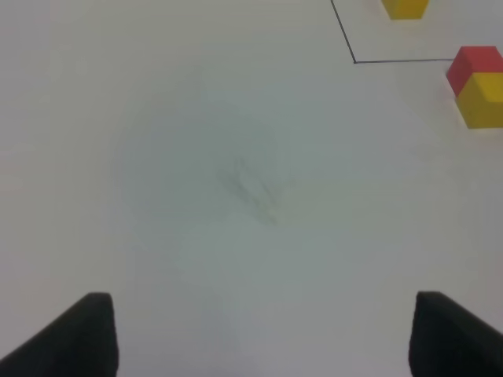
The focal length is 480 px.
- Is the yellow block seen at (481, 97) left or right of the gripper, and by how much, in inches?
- Should be 7.7 in to the right.
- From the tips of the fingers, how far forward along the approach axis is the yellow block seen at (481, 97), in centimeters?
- Around 31.5 cm forward.
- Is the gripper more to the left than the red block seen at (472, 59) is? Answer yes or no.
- Yes
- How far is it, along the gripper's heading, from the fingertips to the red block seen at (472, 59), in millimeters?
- Around 346 mm forward.
